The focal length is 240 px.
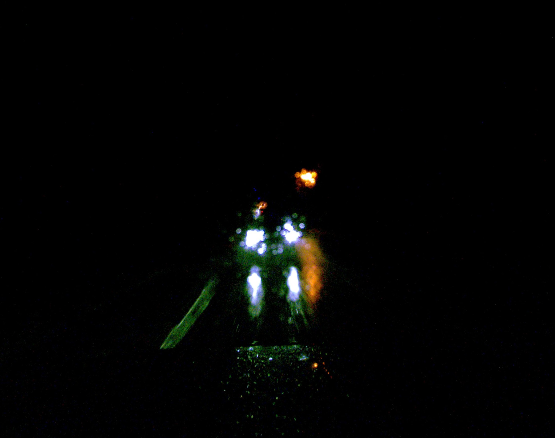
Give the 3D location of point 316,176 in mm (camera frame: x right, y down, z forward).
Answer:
(5280, -5769, 33229)

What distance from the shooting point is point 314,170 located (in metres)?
31.8

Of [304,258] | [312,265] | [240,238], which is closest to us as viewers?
[312,265]

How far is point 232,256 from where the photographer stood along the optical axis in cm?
1080

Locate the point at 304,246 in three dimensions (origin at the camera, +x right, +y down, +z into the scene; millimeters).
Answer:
(1488, 1516, 13532)

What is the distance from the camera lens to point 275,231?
9.89 meters

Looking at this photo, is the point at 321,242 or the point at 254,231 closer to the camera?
the point at 254,231

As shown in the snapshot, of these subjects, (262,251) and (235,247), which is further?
(235,247)

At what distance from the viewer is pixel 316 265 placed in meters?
8.05

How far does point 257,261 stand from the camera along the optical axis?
9048 millimetres

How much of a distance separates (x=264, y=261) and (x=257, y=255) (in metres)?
0.35

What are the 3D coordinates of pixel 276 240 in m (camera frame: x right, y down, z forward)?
(-0.03, 0.81, 9.05)

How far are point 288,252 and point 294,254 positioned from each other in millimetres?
1571

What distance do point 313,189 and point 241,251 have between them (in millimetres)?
18419

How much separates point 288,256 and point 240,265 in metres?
1.81

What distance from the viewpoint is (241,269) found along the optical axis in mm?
8119

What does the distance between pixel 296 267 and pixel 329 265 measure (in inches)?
44.1

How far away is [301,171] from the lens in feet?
112

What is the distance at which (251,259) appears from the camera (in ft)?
29.5

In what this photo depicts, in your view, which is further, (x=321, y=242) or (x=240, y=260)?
(x=321, y=242)

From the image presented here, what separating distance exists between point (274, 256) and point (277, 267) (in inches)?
16.9

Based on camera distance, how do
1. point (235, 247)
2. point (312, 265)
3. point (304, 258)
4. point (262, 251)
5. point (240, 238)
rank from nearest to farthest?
point (312, 265)
point (262, 251)
point (304, 258)
point (235, 247)
point (240, 238)

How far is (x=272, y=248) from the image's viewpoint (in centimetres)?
899
